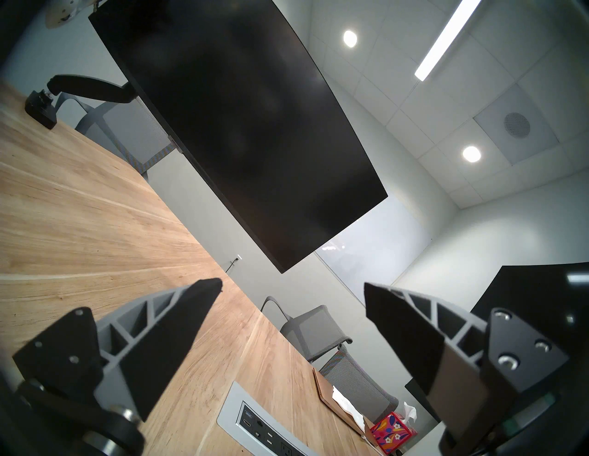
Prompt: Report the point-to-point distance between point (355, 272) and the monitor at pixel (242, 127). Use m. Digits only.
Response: 2.50

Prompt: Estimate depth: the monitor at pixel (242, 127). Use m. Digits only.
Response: 0.38

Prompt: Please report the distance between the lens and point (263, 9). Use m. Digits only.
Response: 0.39

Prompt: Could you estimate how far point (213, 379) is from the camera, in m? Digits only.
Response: 0.33

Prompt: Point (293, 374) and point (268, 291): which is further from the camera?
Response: point (268, 291)

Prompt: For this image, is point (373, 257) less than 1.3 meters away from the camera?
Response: no

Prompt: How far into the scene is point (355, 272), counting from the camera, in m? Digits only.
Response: 2.60

